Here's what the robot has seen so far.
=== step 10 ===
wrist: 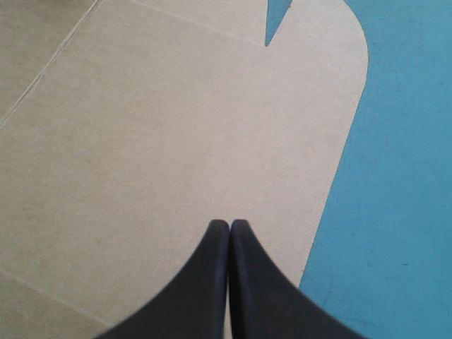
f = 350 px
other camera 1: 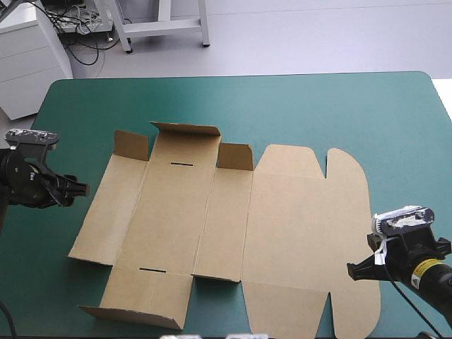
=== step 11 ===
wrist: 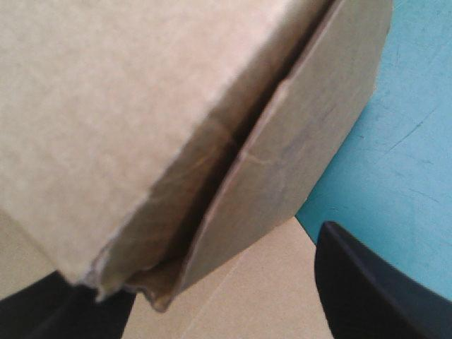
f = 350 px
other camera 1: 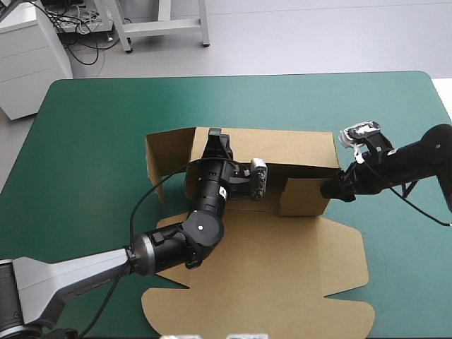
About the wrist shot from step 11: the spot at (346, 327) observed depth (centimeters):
9.6
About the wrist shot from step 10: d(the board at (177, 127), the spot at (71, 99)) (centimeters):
9.8
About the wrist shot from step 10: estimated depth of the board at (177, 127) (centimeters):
30.5
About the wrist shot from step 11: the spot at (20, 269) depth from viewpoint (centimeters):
32.1
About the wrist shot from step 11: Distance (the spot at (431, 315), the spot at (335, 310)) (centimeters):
3.9
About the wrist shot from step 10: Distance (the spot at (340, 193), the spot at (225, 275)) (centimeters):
21.9
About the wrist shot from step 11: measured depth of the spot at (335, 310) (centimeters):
10.3
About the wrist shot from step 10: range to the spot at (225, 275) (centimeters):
8.8
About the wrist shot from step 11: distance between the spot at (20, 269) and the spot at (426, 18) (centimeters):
39.1
